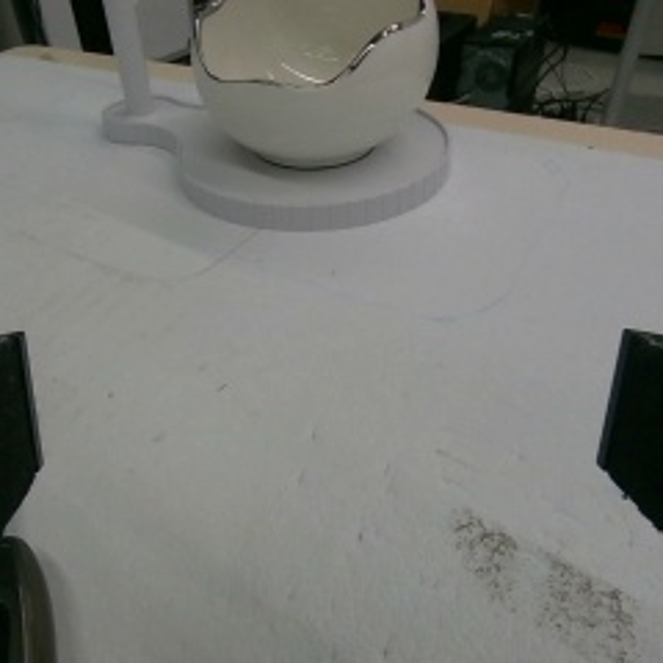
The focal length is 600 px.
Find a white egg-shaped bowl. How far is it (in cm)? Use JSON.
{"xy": [313, 67], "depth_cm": 38.0}
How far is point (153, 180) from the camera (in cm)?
37.9
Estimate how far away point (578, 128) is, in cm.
39.1
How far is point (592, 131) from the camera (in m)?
0.387
